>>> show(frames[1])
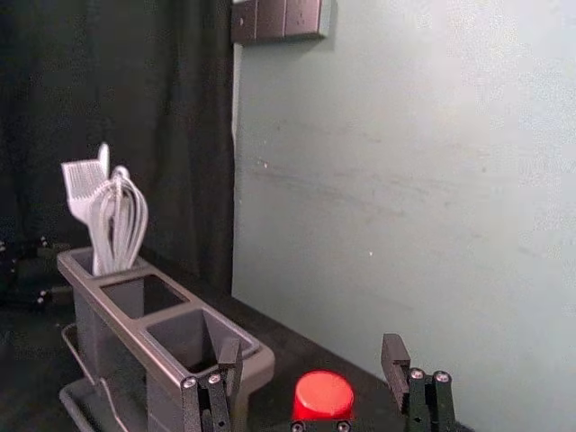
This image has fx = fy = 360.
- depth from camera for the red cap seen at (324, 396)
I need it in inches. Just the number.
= 6.9
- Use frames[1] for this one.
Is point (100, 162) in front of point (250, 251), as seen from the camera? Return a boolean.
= true
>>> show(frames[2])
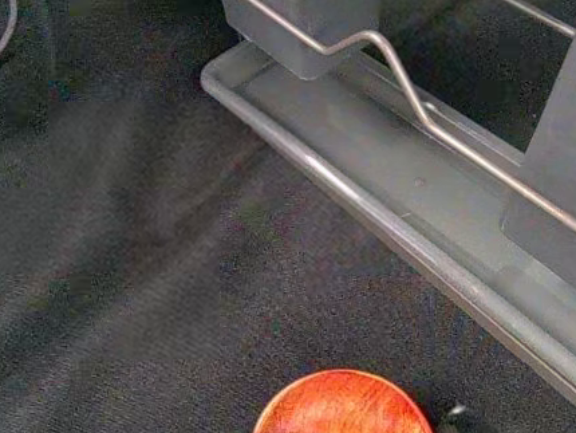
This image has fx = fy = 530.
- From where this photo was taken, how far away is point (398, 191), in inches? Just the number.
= 9.1
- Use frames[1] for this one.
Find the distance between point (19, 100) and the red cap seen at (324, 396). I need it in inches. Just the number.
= 32.5
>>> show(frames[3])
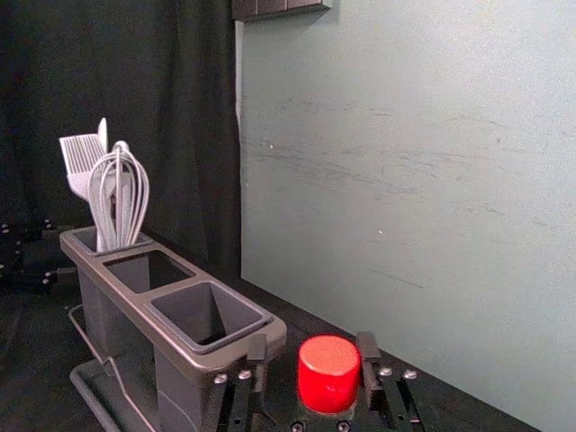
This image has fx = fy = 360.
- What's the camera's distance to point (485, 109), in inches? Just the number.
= 22.5
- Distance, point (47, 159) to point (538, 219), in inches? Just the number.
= 37.0
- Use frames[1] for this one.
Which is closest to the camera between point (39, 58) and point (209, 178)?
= point (39, 58)
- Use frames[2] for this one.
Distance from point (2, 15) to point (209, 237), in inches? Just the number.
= 8.1
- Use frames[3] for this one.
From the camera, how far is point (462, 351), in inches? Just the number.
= 26.7
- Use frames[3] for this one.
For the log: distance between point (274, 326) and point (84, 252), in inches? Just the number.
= 6.8
